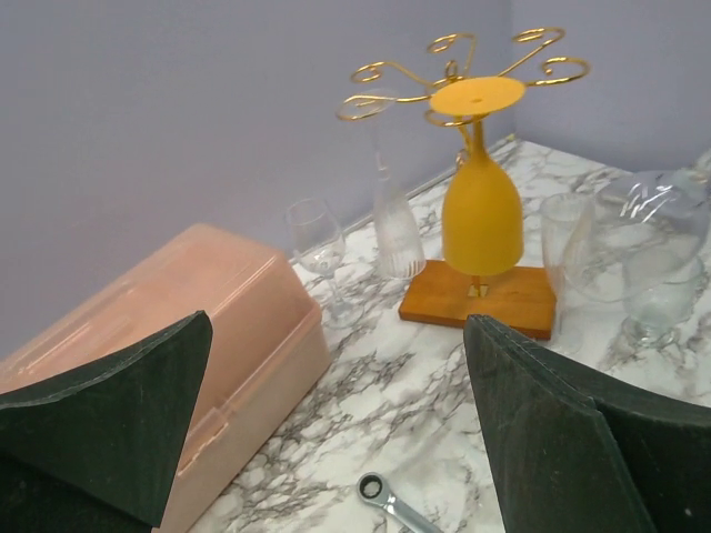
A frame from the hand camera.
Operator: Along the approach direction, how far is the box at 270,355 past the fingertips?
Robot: 16.9 cm
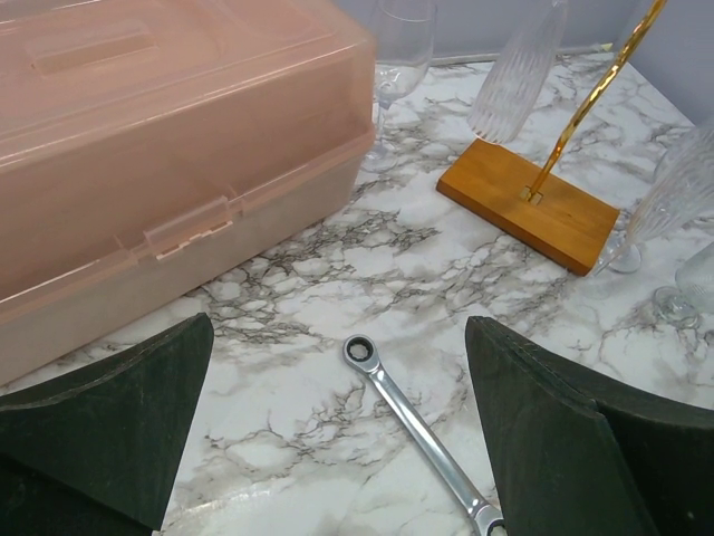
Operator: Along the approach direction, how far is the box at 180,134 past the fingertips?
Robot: 18.7 cm
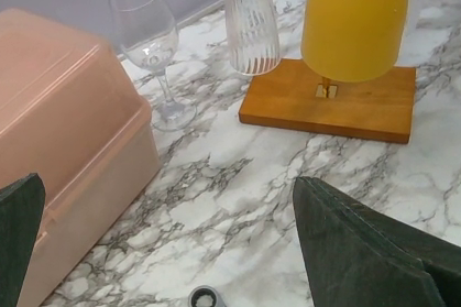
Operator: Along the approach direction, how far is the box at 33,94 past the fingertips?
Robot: 19.9 cm
